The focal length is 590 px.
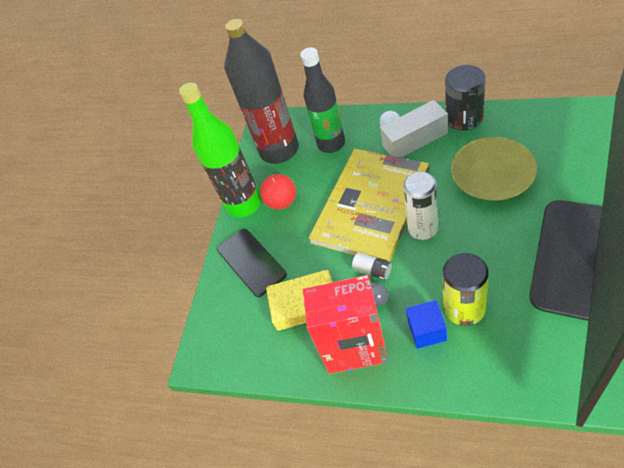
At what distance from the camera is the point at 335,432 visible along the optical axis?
1765 millimetres

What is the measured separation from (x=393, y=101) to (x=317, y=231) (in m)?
1.56

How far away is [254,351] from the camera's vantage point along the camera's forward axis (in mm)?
989

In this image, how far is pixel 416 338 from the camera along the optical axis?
0.90 m

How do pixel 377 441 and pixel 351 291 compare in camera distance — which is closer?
pixel 351 291

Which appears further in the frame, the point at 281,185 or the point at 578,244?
the point at 281,185

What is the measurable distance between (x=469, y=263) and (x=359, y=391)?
262 millimetres

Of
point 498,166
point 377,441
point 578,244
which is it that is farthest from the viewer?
point 377,441

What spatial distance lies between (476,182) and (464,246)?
0.462 feet

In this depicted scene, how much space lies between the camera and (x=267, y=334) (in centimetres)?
100.2

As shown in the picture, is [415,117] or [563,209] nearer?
[563,209]

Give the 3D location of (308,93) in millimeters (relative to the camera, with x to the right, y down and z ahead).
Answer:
(-7, -262, 1093)

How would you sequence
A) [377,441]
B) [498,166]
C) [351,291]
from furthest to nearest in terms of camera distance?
[377,441] > [498,166] > [351,291]

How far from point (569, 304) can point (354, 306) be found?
0.36 m

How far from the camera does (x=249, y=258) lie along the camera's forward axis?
108.9 centimetres

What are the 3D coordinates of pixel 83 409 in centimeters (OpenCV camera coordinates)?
(-77.0, 59.4, 197.5)

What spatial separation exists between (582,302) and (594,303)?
0.455ft

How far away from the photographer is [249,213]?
45.53 inches

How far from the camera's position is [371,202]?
1.10m

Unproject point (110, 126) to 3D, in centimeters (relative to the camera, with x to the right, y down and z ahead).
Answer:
(-95.9, -51.0, 278.4)

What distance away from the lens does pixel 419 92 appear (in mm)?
2502

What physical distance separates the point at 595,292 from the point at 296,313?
45.0 cm

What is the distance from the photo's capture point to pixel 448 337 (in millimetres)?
934
